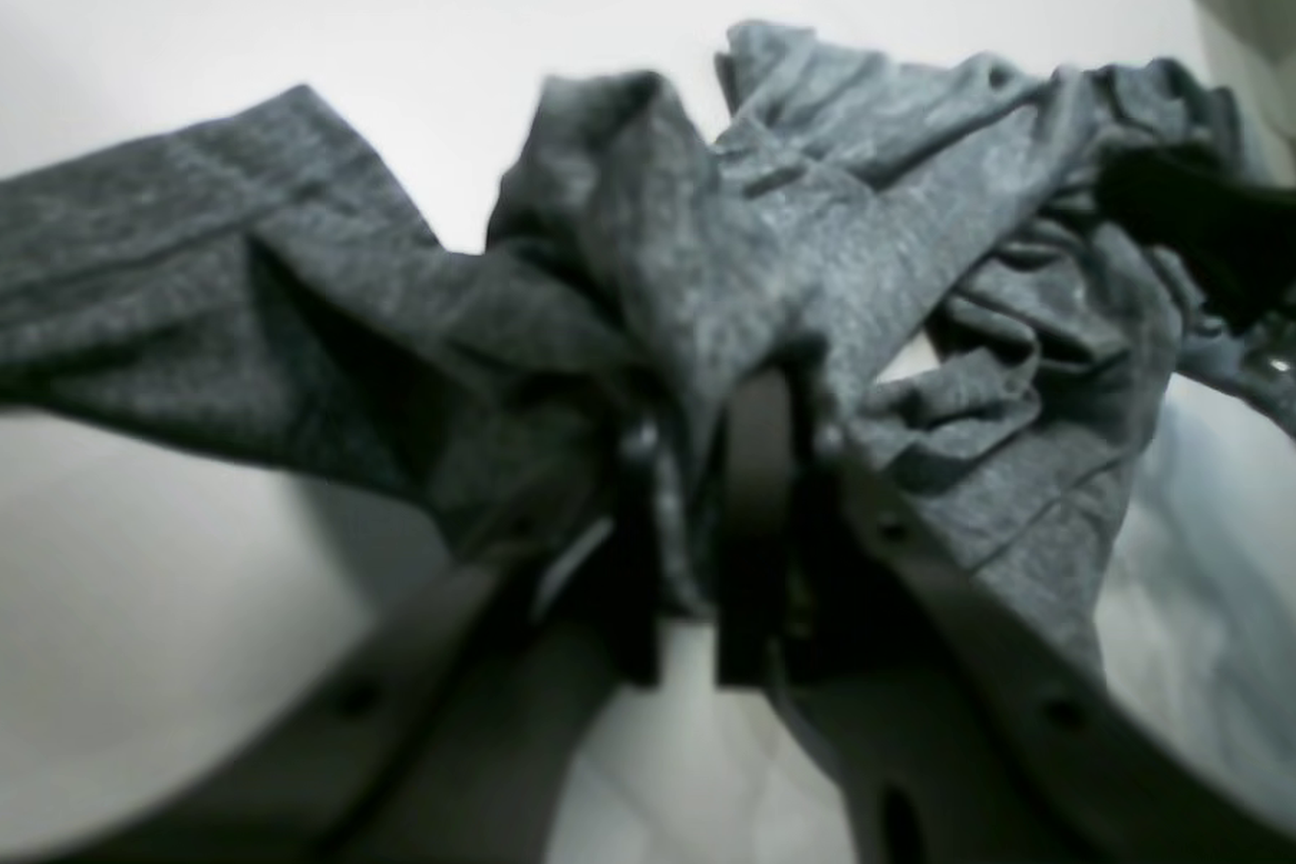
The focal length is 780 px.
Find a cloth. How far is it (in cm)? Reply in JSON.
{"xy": [198, 290], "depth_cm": 16.8}
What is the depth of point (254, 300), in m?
0.173
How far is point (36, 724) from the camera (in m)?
0.138
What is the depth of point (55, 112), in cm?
16.2
